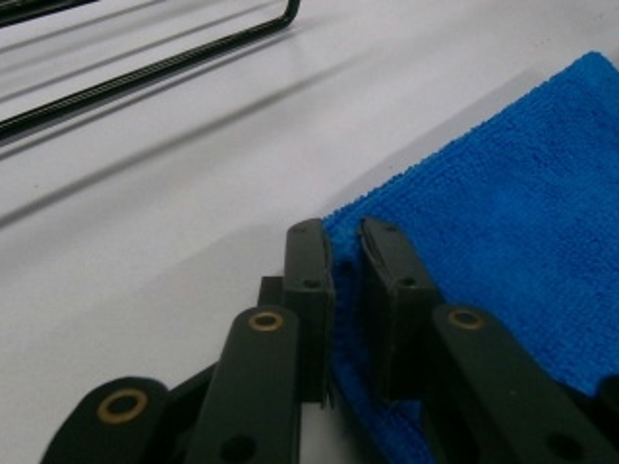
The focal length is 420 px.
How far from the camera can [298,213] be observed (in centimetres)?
12.2

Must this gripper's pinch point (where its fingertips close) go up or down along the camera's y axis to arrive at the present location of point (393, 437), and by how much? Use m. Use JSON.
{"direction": "down", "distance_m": 0.031}

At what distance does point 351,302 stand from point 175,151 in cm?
7.0

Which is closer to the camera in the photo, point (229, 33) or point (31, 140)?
point (31, 140)

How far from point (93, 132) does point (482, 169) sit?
0.356 ft

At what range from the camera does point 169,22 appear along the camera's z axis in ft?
0.478

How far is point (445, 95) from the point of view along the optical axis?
0.157 m

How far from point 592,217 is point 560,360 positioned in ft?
0.139

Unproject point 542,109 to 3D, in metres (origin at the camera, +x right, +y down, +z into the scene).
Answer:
(0.070, -0.037, 0.128)

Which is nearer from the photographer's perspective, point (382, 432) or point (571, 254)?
point (382, 432)

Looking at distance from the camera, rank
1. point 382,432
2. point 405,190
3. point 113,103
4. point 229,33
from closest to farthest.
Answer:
point 382,432 < point 405,190 < point 113,103 < point 229,33

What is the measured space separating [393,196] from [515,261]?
1.28 inches

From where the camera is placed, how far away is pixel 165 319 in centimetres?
10.2

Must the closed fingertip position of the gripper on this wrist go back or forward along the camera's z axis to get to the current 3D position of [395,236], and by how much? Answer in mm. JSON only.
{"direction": "back", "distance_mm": 28}

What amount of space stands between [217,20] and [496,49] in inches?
4.46

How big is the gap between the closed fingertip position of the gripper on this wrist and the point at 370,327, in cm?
3.3

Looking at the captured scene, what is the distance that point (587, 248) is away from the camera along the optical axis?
10.5 centimetres

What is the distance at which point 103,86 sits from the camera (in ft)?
0.416

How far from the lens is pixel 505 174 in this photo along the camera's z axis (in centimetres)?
11.0

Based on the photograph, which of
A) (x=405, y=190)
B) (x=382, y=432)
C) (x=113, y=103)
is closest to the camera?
(x=382, y=432)

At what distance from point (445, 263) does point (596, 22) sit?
180 millimetres

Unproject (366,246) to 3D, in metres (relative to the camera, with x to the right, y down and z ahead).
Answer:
(0.012, 0.003, 0.086)

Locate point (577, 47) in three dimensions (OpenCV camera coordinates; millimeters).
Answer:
(118, -81, 187)

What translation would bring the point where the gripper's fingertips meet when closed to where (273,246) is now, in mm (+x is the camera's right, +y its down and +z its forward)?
(-16, -4, 2)

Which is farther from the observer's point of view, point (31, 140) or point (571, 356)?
point (31, 140)

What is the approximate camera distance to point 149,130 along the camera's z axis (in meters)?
0.125

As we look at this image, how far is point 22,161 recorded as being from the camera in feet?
0.368
